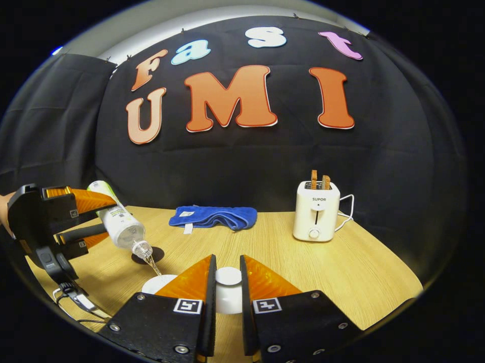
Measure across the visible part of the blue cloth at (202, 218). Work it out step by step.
Physical span ≈ 31.8 cm
Endpoints: (168, 220), (257, 216)
Apparent span = √((257 − 168)² + (220 − 216)²) = 89 px
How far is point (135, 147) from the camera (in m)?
0.679
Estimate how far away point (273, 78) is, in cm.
42.9
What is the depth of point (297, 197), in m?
0.368
